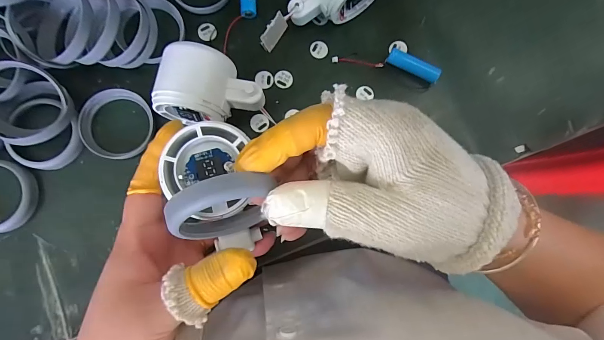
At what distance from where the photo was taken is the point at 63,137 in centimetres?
27.8

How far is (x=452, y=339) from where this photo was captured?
17.9 centimetres

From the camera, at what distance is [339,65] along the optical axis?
0.32 m

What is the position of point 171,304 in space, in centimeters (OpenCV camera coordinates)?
(-6.6, 6.8, 17.2)

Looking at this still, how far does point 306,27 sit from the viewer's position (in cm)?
32.6

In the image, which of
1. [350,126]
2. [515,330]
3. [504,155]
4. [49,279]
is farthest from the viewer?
[504,155]

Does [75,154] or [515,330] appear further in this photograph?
[75,154]

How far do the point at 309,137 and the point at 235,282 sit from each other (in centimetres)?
8.9

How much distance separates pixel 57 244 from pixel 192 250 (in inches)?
5.22

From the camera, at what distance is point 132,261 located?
0.639ft

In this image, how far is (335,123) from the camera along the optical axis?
5.88 inches

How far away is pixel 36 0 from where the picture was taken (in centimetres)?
27.1

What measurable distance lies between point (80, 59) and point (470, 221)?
0.990ft

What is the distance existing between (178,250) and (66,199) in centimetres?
13.5

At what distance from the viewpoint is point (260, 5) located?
1.049ft

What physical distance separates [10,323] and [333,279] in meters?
0.26

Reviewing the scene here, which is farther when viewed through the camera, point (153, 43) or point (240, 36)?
point (240, 36)

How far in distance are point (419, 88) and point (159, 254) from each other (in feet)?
0.87

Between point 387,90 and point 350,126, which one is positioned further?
point 387,90

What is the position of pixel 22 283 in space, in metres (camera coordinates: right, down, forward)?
(-0.221, 0.090, 0.268)

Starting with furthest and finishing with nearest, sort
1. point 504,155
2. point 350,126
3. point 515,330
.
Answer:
point 504,155 > point 515,330 > point 350,126

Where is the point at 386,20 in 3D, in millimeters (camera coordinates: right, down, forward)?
(83, -145, 330)

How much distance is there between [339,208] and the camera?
0.524 ft
